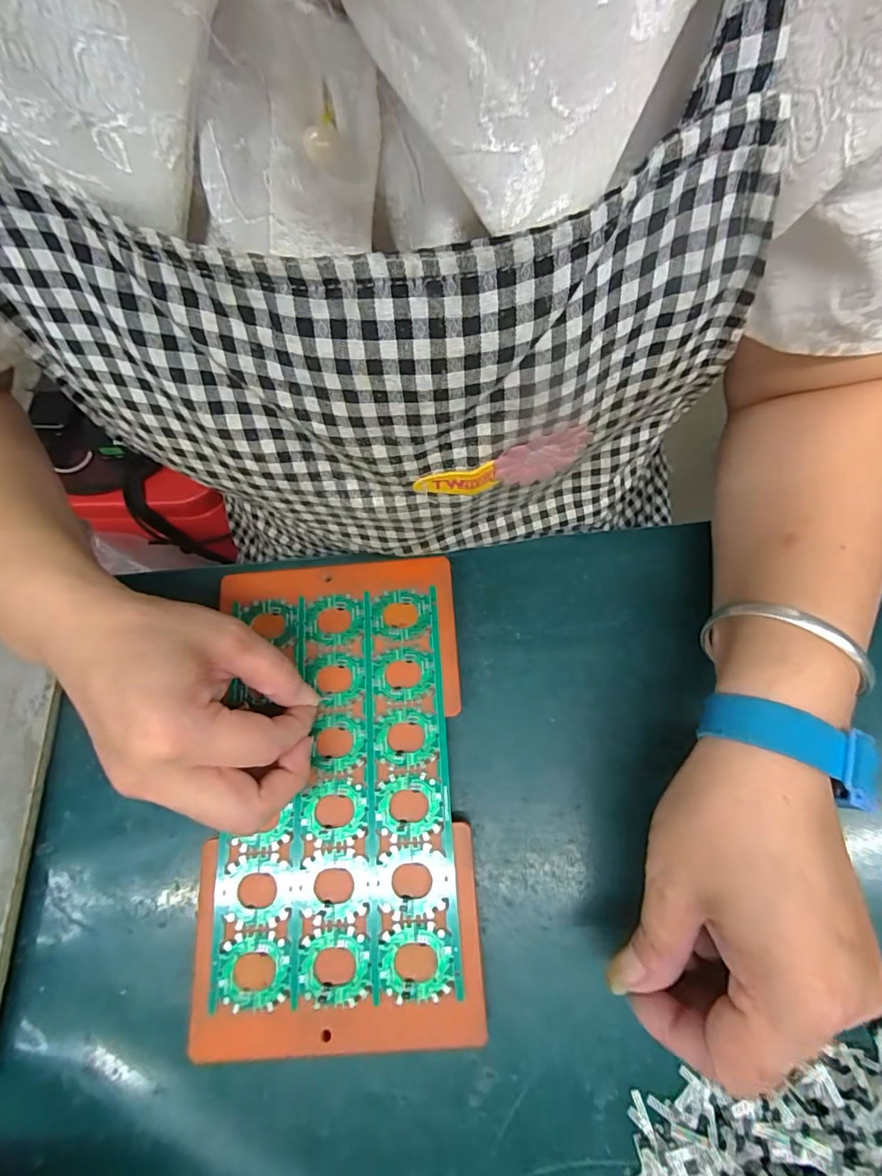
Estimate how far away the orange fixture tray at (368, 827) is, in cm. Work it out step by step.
Opposite edges: (311, 566), (339, 1056)
Physical span ≈ 26.3 cm
Span in pixels = √((339 − 311)² + (1056 − 566)²) = 491 px
Focal length ≈ 490 px
Depth = focal length × physical span / span in pixels = 490 × 26.3 / 491 = 26.2 cm
